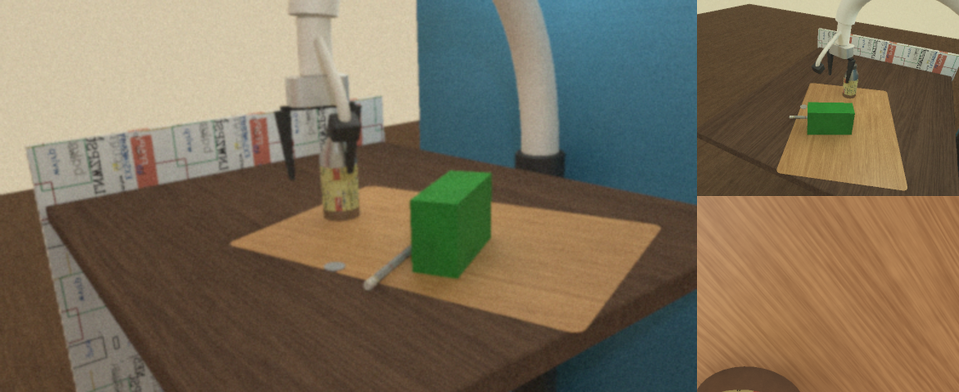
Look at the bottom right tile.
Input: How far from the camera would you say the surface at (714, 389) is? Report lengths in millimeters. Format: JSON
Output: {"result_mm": 171}
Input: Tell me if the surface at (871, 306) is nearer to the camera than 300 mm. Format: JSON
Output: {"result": true}
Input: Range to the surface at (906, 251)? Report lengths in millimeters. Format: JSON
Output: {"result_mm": 155}
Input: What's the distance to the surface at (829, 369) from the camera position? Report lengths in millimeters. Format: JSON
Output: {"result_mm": 183}
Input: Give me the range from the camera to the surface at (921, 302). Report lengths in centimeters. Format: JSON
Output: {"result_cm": 16.7}
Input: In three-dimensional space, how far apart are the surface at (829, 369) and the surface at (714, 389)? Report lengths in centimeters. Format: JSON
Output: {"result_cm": 5.0}
